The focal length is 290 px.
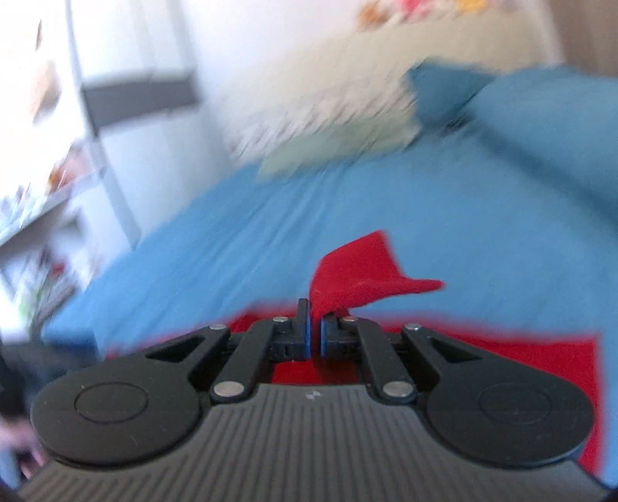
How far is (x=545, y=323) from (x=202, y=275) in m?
0.498

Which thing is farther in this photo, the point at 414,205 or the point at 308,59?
the point at 308,59

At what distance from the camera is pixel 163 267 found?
569 millimetres

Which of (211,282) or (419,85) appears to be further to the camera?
(419,85)

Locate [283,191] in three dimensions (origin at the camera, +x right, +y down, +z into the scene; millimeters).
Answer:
(-85, -156, 814)

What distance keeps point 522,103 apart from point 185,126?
1518mm

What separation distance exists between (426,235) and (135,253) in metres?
0.735

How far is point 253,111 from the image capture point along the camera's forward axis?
4.589 feet

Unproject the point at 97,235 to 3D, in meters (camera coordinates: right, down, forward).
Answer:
(-0.785, -0.036, 0.829)

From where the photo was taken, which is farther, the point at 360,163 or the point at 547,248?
the point at 360,163

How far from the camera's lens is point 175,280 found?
493 millimetres

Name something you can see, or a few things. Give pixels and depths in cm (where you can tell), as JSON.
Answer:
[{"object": "single red fabric garment", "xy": [359, 278]}, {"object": "blue bed sheet", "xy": [231, 247], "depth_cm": 55.4}]

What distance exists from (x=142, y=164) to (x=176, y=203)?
0.867 ft

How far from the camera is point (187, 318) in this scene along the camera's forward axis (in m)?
0.369

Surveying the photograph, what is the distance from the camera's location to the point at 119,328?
0.393 metres

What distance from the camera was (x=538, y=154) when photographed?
45.2cm

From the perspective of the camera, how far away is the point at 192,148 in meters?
1.403

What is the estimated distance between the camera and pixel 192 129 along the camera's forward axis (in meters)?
1.413
